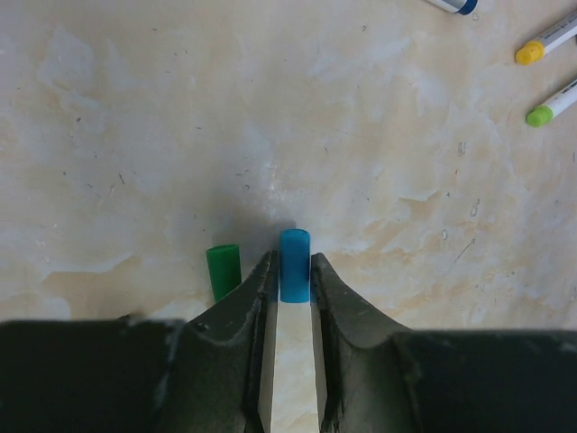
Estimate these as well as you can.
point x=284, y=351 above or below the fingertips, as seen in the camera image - Below
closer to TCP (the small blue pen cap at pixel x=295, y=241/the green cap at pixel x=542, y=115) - The small blue pen cap
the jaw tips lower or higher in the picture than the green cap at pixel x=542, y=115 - Lower
